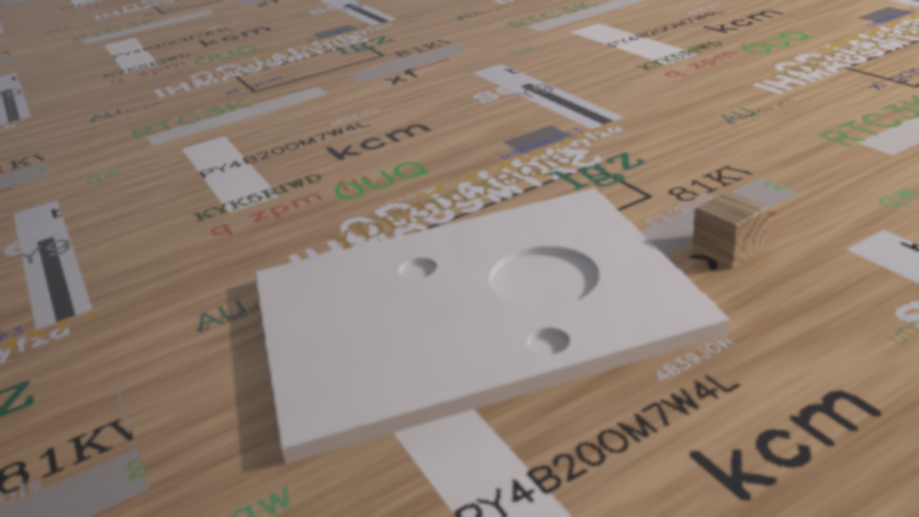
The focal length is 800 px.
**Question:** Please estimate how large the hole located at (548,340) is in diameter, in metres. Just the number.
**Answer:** 0.02

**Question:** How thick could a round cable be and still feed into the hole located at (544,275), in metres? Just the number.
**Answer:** 0.05

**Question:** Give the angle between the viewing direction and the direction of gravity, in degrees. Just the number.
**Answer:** 58

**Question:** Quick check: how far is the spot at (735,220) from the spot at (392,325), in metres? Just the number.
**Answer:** 0.16

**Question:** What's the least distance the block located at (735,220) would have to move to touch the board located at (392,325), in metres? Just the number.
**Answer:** 0.02

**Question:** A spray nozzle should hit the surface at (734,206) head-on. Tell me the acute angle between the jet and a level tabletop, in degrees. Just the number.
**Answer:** 90

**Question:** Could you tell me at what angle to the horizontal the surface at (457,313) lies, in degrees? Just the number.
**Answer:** 0

